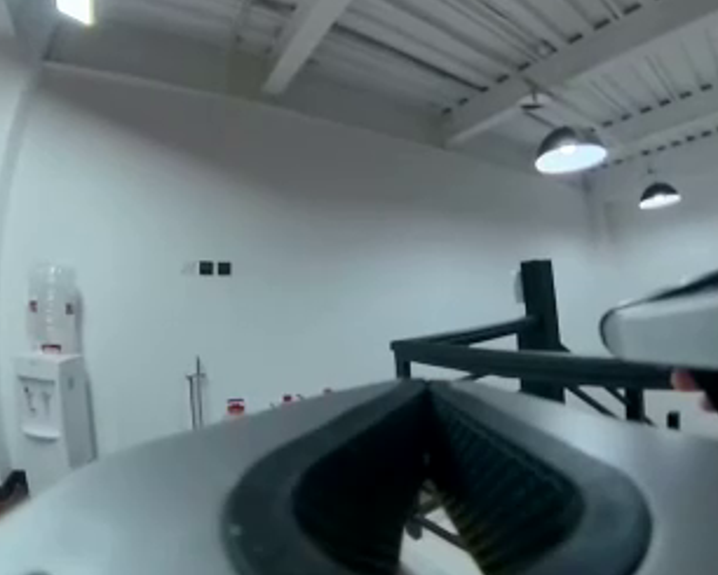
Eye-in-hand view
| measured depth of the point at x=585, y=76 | 188 cm |
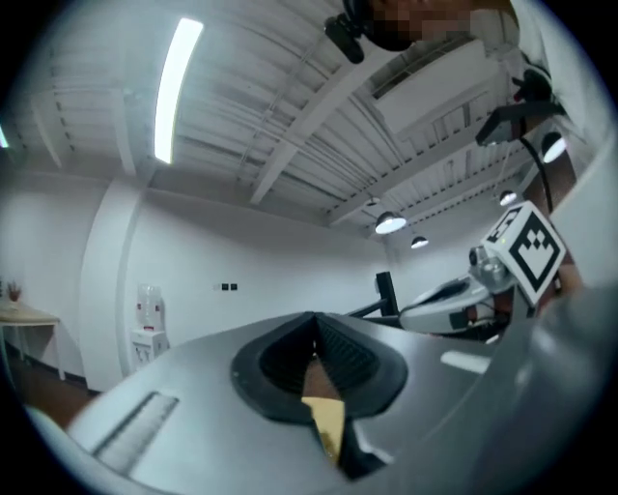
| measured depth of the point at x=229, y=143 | 141 cm |
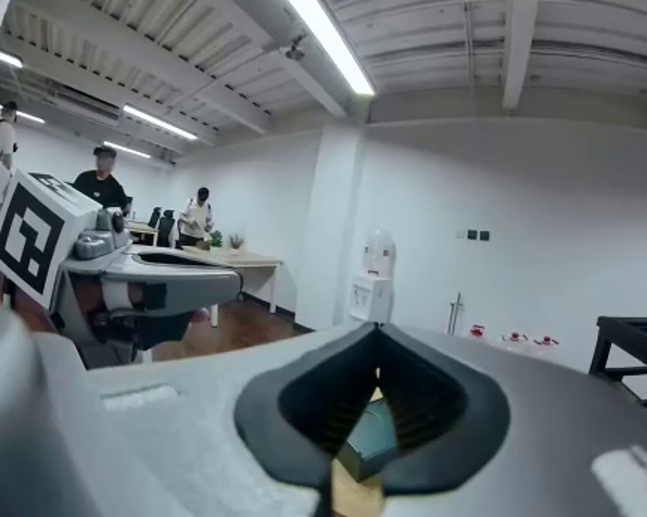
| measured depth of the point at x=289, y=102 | 262 cm |
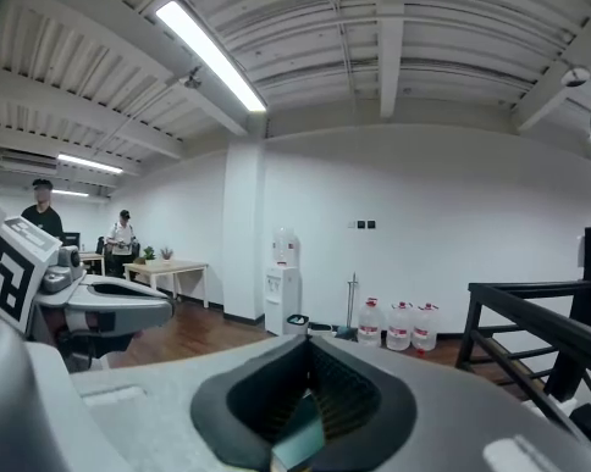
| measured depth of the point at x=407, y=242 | 172 cm |
